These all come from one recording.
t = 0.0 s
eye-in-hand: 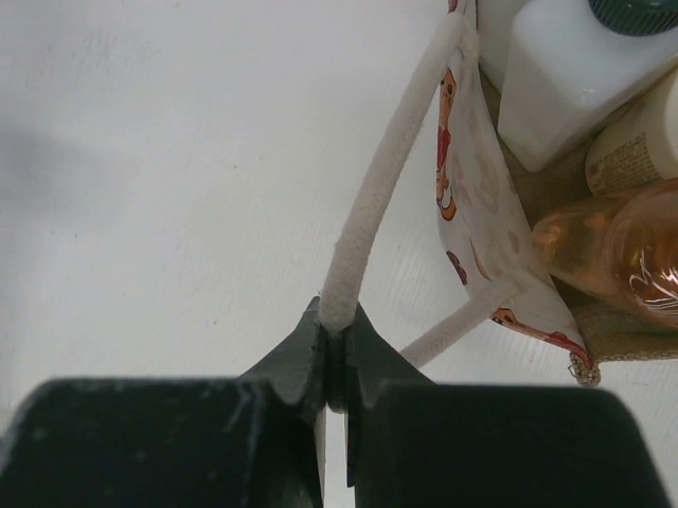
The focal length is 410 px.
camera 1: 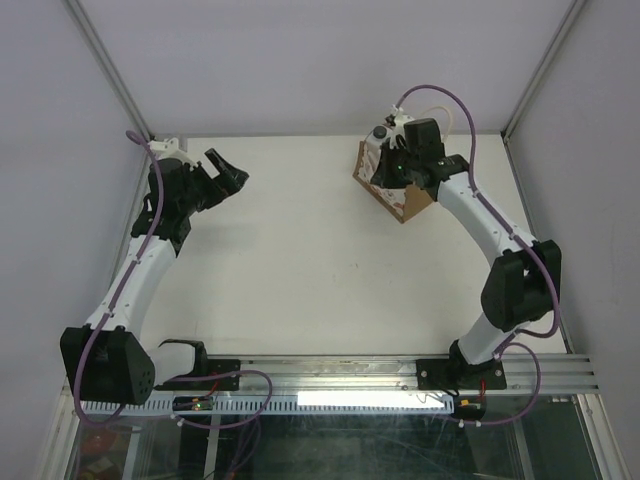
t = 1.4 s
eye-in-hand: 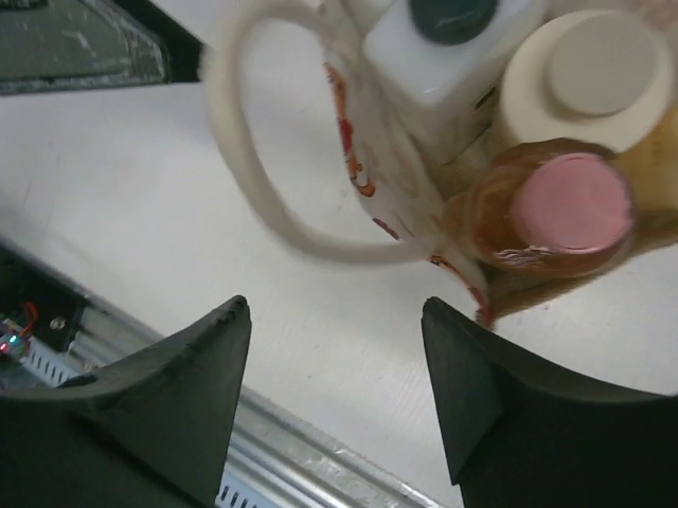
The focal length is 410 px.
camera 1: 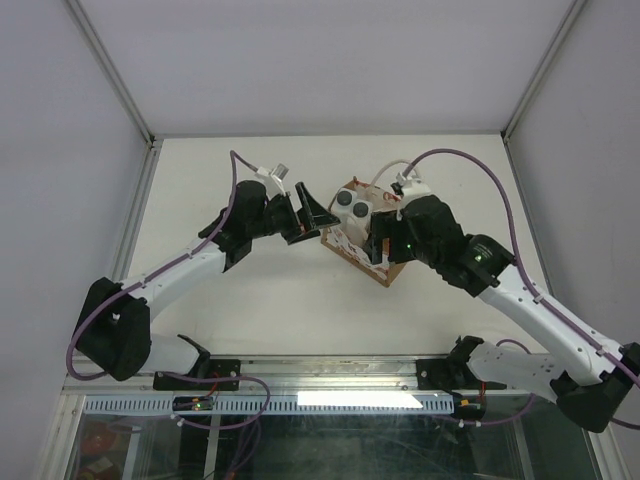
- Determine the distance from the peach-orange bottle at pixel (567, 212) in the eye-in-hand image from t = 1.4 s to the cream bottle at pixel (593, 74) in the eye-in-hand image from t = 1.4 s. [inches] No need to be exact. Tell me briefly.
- Straight line: 3 inches.
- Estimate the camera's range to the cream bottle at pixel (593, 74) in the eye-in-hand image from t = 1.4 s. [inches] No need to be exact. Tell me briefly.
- 6 inches from the camera.
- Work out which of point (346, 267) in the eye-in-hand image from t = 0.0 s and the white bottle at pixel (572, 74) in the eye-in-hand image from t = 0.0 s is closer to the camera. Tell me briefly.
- Point (346, 267) in the eye-in-hand image from t = 0.0 s is nearer the lens.
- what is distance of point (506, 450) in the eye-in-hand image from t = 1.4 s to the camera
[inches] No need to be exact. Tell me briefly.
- 3 inches or so.
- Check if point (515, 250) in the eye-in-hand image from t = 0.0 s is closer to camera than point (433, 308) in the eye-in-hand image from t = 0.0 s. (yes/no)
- yes
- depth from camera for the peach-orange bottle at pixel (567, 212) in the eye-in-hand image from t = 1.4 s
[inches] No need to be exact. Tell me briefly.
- 5 inches from the camera.
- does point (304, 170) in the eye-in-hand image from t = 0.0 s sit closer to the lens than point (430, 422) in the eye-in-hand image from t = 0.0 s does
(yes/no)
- no
